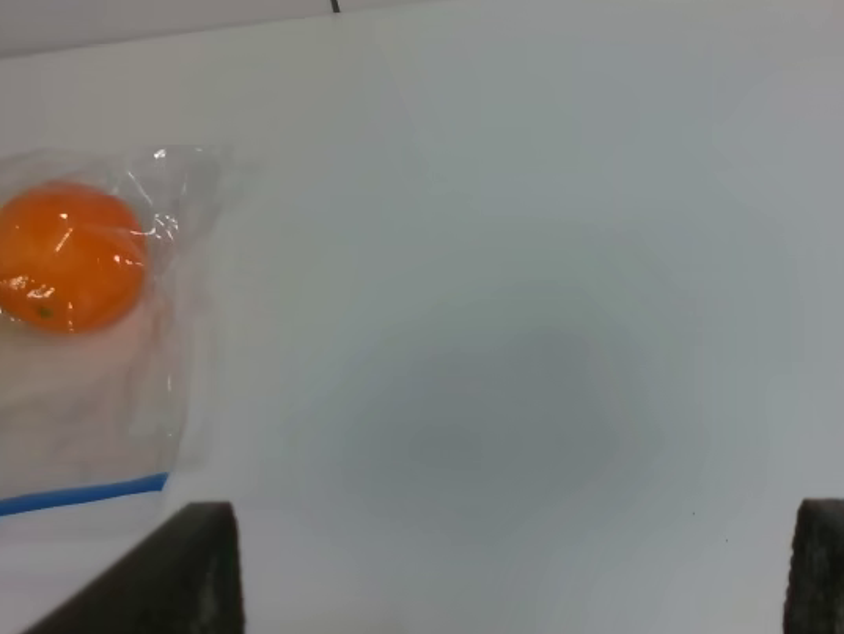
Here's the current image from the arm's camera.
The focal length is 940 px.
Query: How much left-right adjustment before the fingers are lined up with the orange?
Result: left by 8.0 inches
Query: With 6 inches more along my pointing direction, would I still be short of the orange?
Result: yes
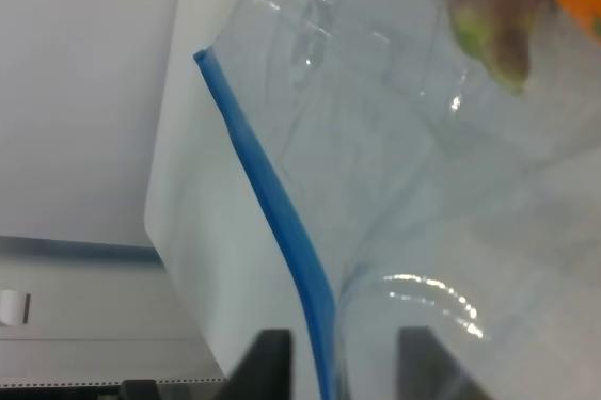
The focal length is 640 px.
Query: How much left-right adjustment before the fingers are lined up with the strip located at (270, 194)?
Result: left by 1.5 inches
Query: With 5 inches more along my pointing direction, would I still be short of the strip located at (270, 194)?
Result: yes
